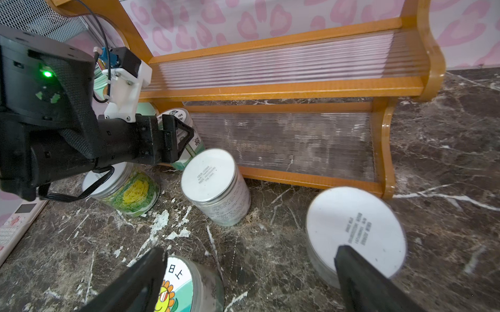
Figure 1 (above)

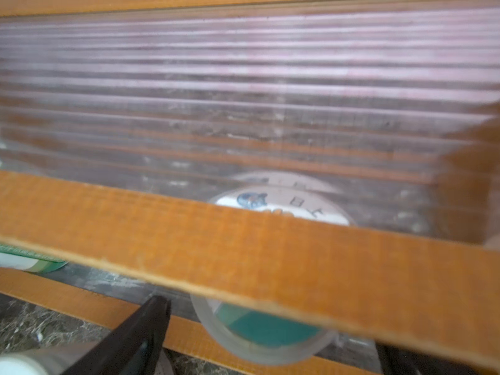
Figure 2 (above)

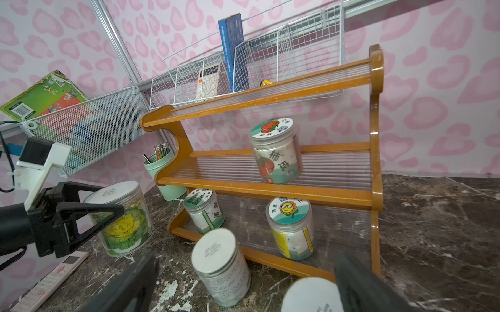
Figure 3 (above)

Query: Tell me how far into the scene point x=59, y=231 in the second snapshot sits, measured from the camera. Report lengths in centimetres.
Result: 6.1 cm
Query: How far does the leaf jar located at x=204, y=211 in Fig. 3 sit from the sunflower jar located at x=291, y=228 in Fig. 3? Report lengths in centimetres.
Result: 22.3 cm
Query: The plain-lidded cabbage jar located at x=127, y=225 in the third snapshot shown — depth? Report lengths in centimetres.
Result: 30.3 cm
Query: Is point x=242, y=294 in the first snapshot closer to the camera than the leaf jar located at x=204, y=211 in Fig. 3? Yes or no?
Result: yes
